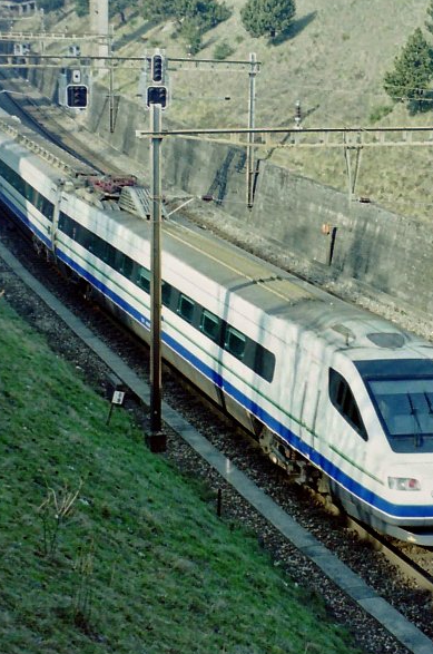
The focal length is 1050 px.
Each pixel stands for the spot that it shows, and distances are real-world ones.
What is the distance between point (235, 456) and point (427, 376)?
528 centimetres

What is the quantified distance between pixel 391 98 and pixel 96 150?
72.4 feet

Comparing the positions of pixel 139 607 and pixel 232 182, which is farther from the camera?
pixel 232 182

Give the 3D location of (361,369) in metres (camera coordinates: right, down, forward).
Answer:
(2.25, 0.66, 16.24)

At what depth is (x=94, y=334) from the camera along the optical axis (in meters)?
28.1

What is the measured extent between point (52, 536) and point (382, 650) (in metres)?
4.72

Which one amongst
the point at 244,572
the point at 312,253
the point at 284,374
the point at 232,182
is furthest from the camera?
the point at 232,182

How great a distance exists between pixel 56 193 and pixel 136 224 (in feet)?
22.8

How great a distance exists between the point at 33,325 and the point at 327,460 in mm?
13265

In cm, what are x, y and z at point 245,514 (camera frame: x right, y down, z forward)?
(50, 320, 1796)

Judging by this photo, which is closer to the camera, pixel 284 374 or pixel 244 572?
pixel 244 572

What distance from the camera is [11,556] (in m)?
11.9

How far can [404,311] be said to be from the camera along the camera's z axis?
102ft

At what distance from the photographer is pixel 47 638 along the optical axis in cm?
1055

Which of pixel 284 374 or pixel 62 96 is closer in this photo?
pixel 284 374

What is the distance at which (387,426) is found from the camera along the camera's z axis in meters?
15.6

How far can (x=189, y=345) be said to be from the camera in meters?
22.8

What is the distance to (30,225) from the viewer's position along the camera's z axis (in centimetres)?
3657

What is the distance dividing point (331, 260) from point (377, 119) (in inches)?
491

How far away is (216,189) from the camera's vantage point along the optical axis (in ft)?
160

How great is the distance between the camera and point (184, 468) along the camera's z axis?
65.1 feet

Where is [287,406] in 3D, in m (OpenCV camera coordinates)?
(1.25, 1.38, 18.35)

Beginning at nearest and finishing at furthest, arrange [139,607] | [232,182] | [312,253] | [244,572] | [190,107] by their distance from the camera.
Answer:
[139,607] → [244,572] → [312,253] → [232,182] → [190,107]
